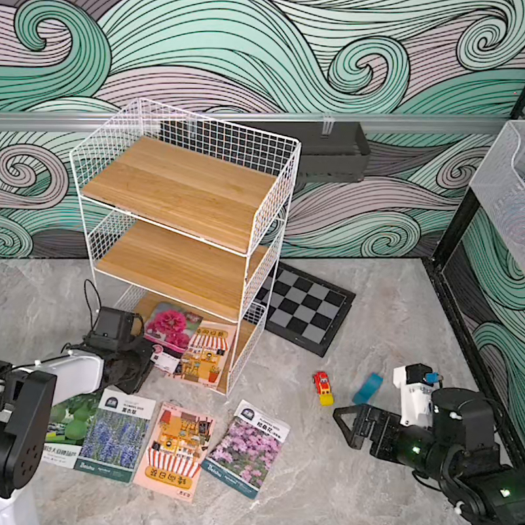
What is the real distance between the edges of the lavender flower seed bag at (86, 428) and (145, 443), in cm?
12.2
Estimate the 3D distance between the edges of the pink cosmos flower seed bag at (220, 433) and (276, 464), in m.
0.12
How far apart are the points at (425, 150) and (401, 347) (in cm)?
43.7
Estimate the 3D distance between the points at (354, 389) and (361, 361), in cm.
8.0
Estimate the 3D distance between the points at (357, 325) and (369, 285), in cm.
13.5
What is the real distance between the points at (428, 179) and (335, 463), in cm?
68.1
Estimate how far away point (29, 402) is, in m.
0.52
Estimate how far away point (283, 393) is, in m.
0.99
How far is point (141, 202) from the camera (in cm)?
74.4
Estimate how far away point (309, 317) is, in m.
1.07
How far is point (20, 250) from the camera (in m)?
1.26
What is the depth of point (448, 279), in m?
1.26
